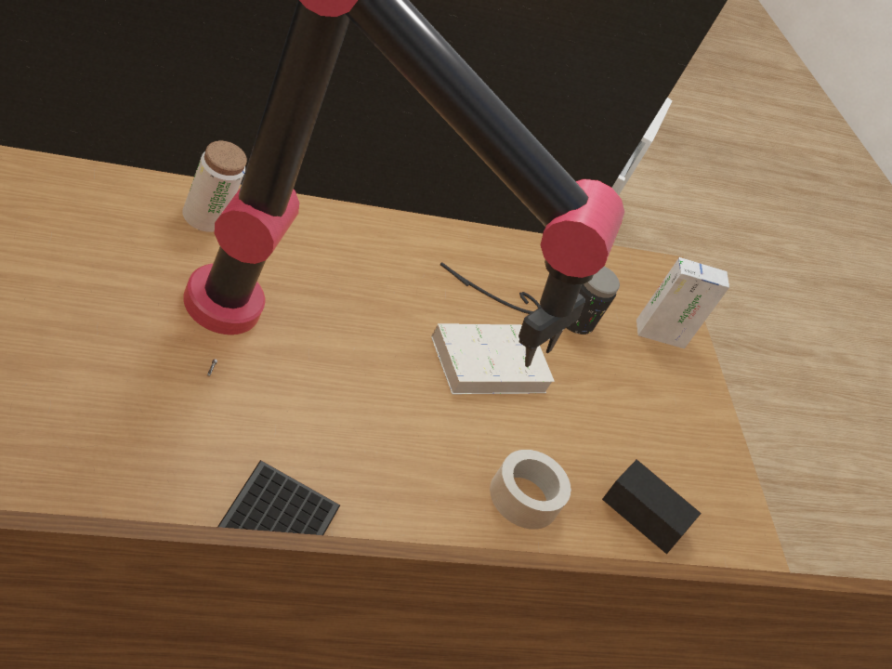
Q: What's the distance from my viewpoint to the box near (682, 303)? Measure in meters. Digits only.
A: 2.67
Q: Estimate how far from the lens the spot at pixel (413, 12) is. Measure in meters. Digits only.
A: 1.99
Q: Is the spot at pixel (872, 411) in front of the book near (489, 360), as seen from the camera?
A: nope
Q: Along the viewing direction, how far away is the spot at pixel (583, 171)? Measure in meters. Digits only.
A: 3.20
